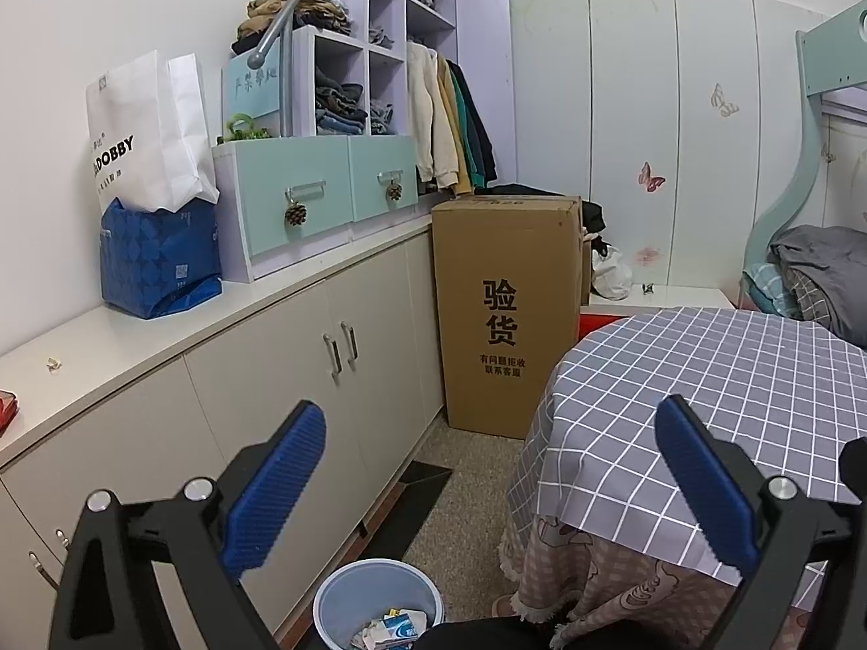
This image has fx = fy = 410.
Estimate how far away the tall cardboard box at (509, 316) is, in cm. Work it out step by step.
True span ≈ 45.0 cm
Edges: (439, 319), (578, 315)
Apparent span = √((578 − 439)² + (319 − 315)²) = 139 px
Depth = focal length × true span / apparent span = 410 × 45.0 / 139 = 132.7 cm
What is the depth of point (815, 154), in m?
1.34
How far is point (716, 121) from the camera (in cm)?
148.4
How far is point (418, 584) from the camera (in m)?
0.64
